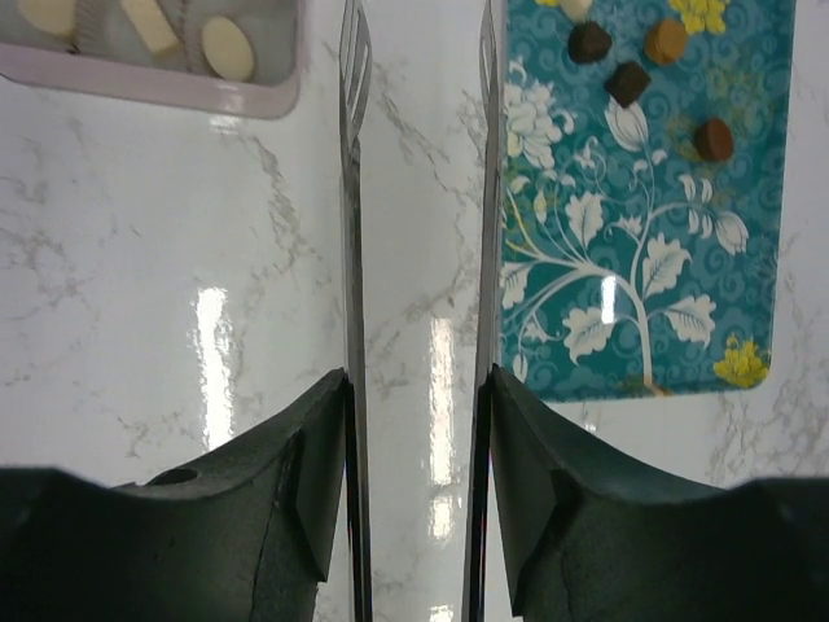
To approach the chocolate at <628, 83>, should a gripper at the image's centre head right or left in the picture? right
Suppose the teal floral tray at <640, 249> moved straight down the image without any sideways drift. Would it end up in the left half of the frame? no
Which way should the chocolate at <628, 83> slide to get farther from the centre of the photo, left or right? right
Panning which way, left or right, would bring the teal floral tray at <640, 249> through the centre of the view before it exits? right
